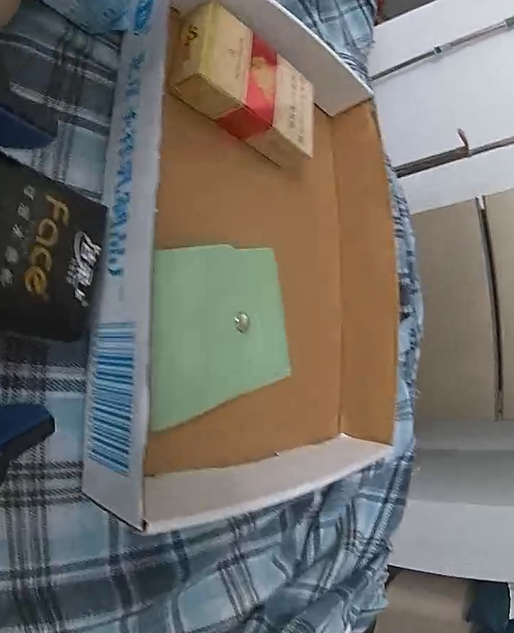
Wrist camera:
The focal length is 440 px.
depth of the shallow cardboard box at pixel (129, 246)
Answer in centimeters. 13.4 centimetres.
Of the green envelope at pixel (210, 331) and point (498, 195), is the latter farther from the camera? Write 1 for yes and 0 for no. 1
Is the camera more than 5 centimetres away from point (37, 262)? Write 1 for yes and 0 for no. 1
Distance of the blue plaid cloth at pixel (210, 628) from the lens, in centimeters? 17.8 centimetres.
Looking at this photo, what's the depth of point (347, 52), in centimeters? 34.9 centimetres.
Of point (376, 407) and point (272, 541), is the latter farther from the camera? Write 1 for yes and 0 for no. 0
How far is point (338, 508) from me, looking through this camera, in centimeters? 26.0 centimetres.
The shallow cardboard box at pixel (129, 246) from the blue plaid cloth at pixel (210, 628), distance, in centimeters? 18.8 centimetres.
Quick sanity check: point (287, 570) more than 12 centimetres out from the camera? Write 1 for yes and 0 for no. 1
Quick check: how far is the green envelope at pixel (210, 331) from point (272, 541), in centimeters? 12.8 centimetres.
